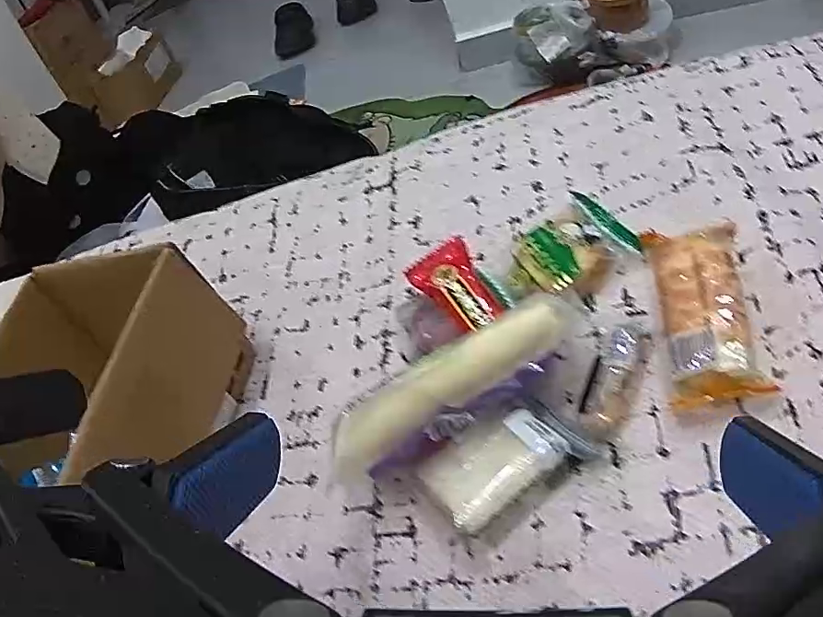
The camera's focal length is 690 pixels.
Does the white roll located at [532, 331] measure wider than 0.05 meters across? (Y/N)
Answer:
N
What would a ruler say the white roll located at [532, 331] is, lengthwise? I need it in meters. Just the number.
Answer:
0.123
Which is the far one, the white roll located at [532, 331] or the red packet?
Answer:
red packet
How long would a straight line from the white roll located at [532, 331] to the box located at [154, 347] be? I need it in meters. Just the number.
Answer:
0.199
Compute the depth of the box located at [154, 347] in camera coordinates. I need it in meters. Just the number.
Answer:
0.327
